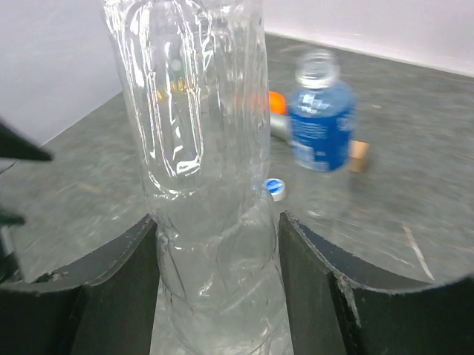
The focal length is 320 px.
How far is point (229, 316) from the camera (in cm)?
12.4
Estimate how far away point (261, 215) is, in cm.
12.1
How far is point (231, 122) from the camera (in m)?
0.106
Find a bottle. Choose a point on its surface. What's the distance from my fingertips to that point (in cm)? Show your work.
Where the fingertips would meet: at (221, 215), depth ≈ 15.0 cm
Bottle: at (322, 103), depth ≈ 28.1 cm
Forward = object depth − fingertip depth = 28.1 − 15.0 = 13.1 cm
Right of the fingertips ≈ 8.7 cm
Down from the fingertips ≈ -8.3 cm
Straight-line distance = √(forward² + right² + down²) = √(13.1² + 8.7² + (-8.3)²) = 17.8 cm
